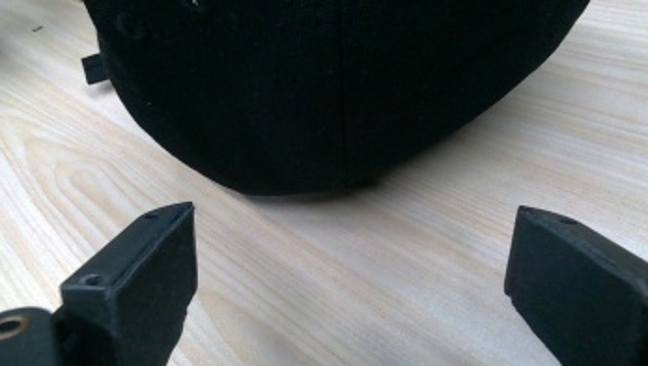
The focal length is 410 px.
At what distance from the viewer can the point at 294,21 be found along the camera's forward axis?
103 mm

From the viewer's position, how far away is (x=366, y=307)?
0.434ft

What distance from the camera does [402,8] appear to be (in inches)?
4.16

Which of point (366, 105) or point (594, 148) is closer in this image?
point (366, 105)

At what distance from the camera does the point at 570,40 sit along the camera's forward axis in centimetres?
21.4

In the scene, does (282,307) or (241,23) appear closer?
(241,23)

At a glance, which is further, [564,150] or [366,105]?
[564,150]

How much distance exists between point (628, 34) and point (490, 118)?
96 mm

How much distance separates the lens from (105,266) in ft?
0.21

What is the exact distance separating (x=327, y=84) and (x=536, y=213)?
0.204 ft

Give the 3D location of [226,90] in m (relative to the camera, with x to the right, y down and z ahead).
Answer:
(-0.028, -0.027, 0.118)

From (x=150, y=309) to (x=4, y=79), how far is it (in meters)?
0.30

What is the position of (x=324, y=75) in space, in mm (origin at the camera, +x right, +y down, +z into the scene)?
(0, -30, 113)

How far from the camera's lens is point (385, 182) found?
16.7 centimetres

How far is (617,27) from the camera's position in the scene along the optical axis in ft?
0.71

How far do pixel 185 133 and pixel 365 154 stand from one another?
0.196ft

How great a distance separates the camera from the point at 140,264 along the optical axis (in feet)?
0.22

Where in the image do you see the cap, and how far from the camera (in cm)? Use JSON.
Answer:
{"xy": [337, 62], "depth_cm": 11.0}
